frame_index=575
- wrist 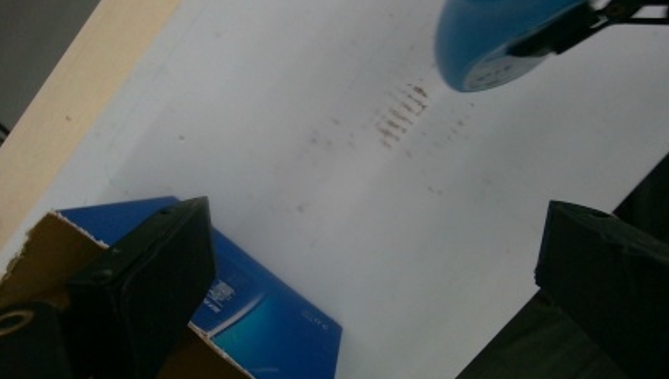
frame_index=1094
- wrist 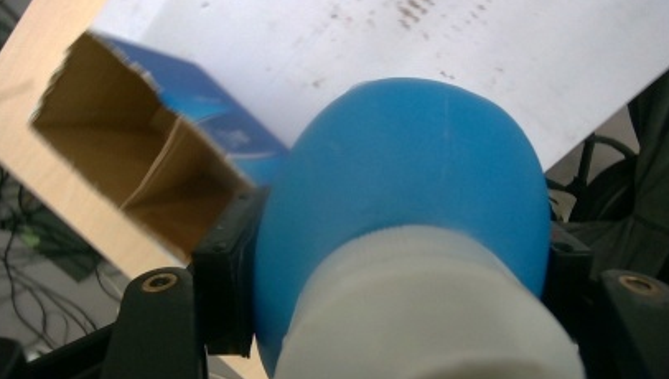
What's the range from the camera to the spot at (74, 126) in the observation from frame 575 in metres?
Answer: 0.425 meters.
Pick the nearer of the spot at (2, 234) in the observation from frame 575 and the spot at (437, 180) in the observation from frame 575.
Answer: The spot at (437, 180) in the observation from frame 575.
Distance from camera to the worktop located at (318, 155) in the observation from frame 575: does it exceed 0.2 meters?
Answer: Yes.
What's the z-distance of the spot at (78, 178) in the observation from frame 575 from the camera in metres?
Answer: 0.416 meters.
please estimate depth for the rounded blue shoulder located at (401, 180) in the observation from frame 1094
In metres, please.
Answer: 0.076 meters.
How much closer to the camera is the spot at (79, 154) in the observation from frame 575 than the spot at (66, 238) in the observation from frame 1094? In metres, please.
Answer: 0.854 meters.
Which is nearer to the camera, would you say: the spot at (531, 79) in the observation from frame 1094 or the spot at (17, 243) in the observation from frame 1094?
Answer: The spot at (531, 79) in the observation from frame 1094.
